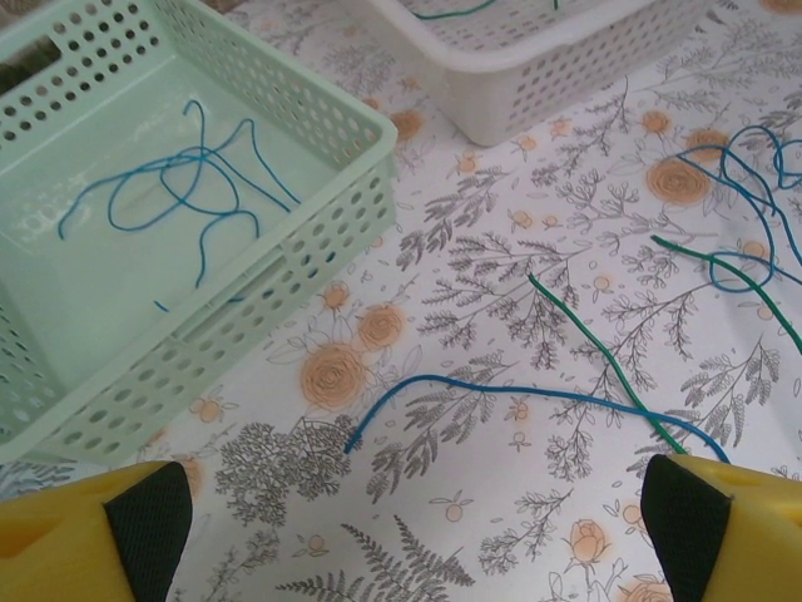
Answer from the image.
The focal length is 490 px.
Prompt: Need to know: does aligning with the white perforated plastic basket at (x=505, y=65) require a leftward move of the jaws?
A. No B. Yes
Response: A

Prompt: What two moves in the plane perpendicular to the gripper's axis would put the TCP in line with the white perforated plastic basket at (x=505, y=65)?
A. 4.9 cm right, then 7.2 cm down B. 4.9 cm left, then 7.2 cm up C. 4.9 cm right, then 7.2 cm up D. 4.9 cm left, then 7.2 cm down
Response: C

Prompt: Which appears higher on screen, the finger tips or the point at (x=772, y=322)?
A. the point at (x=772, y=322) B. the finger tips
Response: A

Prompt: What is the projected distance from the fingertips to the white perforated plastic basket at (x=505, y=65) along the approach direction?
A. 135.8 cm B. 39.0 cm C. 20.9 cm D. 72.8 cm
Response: C

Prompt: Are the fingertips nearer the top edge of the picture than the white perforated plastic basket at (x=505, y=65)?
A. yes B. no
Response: B

